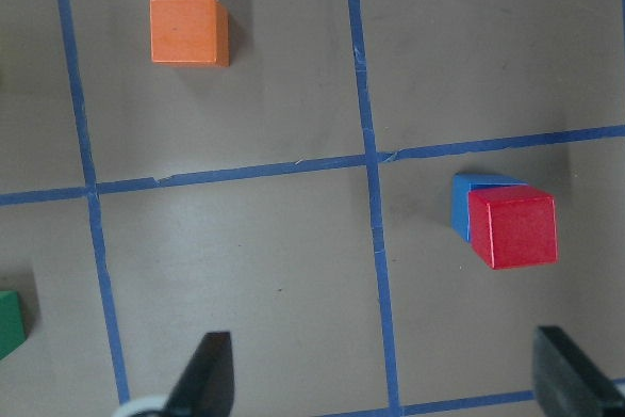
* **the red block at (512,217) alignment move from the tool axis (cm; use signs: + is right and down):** 10.6, -0.2
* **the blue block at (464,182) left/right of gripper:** right
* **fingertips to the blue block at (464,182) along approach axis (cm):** 24.7
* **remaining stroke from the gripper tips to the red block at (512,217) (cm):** 18.5
